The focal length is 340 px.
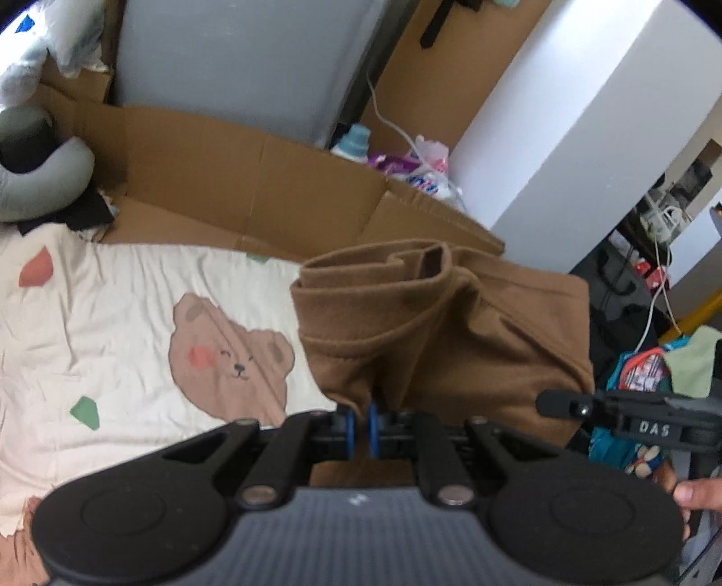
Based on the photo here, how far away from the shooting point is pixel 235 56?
381 millimetres

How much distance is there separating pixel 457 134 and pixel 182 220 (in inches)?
26.19

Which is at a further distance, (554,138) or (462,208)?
(462,208)

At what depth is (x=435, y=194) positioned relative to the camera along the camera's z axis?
555 mm

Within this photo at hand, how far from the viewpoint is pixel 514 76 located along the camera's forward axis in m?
0.516

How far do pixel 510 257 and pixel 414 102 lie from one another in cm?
42.5

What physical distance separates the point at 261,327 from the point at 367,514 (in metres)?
0.469

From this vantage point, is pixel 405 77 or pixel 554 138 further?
pixel 405 77

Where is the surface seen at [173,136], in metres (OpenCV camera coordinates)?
(-0.335, -0.320, 0.459)

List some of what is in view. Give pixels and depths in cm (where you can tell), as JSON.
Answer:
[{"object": "bed sheet", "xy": [113, 288], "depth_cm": 41.7}, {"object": "cardboard", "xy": [253, 180], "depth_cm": 52.8}, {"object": "brown garment", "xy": [442, 325]}]

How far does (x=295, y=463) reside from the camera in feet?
0.234

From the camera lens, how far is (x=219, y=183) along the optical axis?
0.536 metres

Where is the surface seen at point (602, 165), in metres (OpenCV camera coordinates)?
(0.411, -0.255, 0.407)

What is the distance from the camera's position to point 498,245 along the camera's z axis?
1.772ft

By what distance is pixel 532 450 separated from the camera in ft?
0.243

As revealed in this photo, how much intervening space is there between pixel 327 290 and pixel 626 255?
99.8cm

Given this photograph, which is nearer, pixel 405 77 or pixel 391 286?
pixel 391 286

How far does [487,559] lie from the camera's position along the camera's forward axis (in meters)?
0.040
